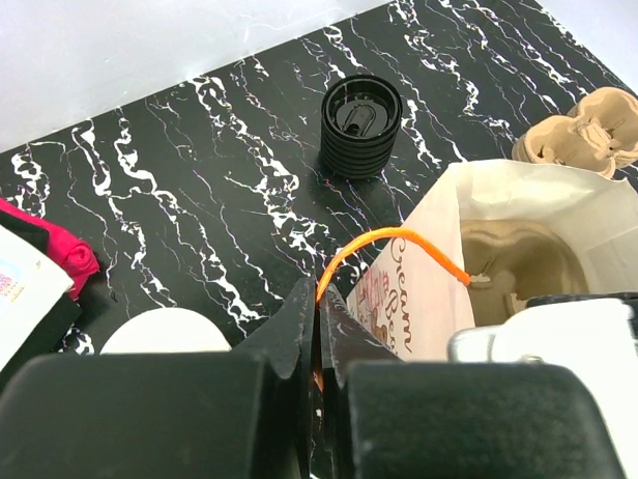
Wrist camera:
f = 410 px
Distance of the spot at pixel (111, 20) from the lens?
16.7 inches

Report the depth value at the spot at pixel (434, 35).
25.1 inches

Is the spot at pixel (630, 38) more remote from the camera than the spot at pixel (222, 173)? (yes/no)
yes

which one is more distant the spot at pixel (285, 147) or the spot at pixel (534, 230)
the spot at pixel (285, 147)

